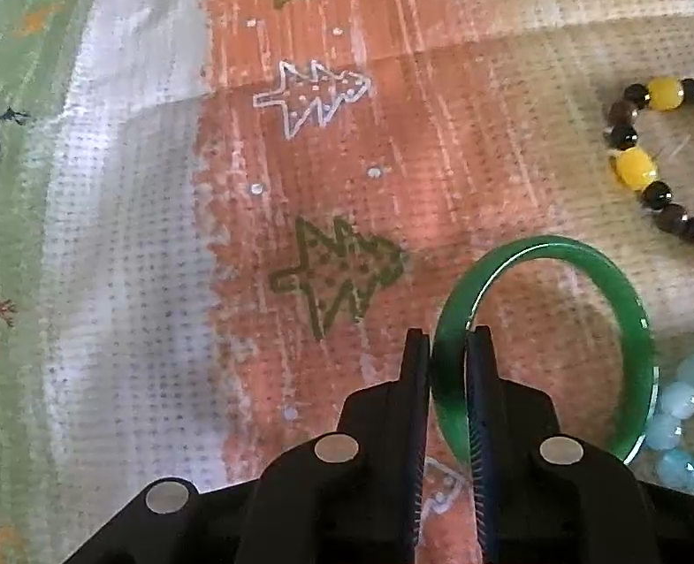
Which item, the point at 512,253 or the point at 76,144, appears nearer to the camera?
the point at 512,253

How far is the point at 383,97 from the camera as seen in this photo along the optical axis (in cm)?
18.2

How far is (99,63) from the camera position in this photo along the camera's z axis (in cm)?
20.5

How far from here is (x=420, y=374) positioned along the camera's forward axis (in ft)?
0.34

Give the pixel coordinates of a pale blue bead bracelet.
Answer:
(679, 400)

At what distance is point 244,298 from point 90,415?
6.5 centimetres

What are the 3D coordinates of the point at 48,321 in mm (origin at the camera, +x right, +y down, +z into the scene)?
(-104, 16, 168)

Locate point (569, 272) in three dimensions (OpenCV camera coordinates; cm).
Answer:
(6.7, -0.2, 15.4)

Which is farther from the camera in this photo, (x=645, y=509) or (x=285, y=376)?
(x=285, y=376)

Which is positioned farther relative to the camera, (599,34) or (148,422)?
(599,34)

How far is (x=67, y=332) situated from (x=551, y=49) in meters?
0.20

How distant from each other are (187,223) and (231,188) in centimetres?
1.9

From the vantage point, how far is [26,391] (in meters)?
0.16

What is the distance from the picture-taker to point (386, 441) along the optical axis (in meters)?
0.09

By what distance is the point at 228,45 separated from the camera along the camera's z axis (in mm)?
199

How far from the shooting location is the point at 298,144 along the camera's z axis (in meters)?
0.18

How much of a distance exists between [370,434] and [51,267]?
0.14 m

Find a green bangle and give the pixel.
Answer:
(632, 331)

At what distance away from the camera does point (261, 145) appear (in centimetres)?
18.2
